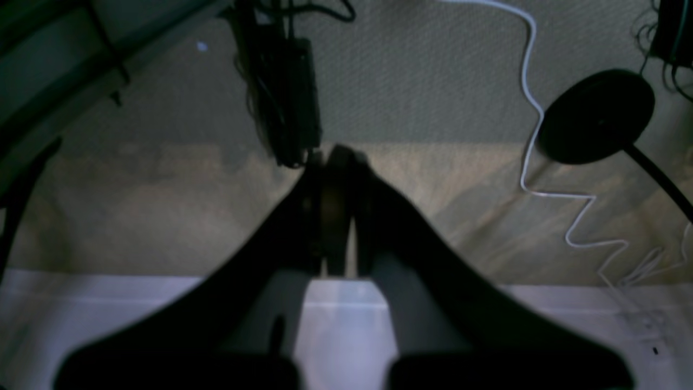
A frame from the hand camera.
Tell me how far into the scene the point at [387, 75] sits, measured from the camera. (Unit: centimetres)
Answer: Its depth is about 22.6 cm.
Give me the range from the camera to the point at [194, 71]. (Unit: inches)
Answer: 8.2 in or so.
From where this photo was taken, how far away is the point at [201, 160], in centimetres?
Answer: The depth is 25.7 cm.
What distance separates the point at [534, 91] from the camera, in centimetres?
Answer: Estimated at 23.8 cm.
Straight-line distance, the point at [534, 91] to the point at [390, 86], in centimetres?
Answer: They're about 11.7 cm apart.
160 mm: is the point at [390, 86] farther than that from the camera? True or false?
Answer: true
